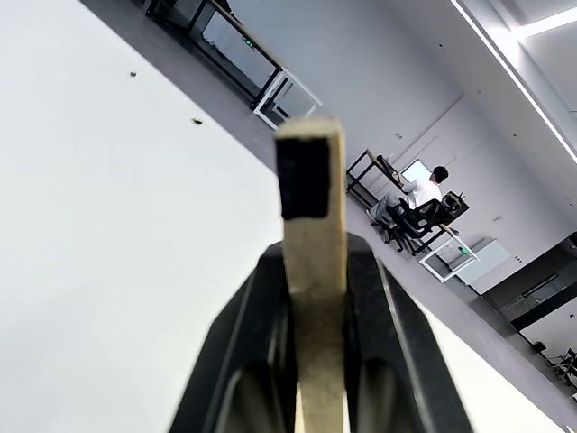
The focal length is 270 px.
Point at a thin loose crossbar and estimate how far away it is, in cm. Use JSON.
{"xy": [312, 225], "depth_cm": 5.8}
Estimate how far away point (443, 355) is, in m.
0.055
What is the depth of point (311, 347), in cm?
6.9
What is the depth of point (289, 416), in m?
0.066
